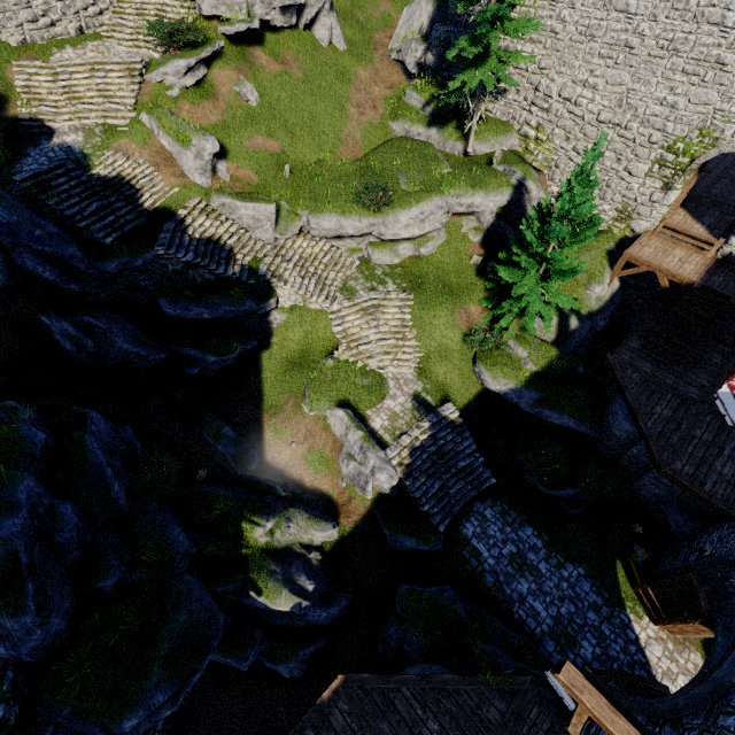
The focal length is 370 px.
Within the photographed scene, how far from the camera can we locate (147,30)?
54.9 feet

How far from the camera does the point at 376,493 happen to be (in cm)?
1609

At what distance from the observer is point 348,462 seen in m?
15.5

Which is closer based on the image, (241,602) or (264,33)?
(241,602)

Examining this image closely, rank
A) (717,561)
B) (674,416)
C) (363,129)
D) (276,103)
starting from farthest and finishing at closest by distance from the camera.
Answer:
(363,129) → (276,103) → (674,416) → (717,561)

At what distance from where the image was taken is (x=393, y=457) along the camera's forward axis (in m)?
15.5

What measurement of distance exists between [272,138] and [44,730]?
23.5 metres

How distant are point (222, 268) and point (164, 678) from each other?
14.2m

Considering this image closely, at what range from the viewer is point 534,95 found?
18.8m

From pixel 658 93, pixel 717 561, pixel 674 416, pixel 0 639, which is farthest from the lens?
pixel 658 93

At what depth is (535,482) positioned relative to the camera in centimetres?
1630

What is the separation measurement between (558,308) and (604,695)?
54.0 ft

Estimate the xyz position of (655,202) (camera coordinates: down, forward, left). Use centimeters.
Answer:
(-802, 1788, -1399)

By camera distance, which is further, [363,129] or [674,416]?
[363,129]

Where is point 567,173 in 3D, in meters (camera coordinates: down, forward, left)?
(-10.31, 19.58, -10.68)

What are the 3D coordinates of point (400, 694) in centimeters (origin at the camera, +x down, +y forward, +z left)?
(897, 1009, -90)

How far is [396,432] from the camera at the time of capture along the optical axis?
1622 cm

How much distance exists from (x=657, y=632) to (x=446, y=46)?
29459 mm

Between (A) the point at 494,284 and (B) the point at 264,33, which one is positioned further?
(B) the point at 264,33

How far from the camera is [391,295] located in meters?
18.2

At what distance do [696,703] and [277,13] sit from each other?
3109 centimetres

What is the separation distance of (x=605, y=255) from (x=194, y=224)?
2037 cm

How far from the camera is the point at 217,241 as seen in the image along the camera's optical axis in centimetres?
1717
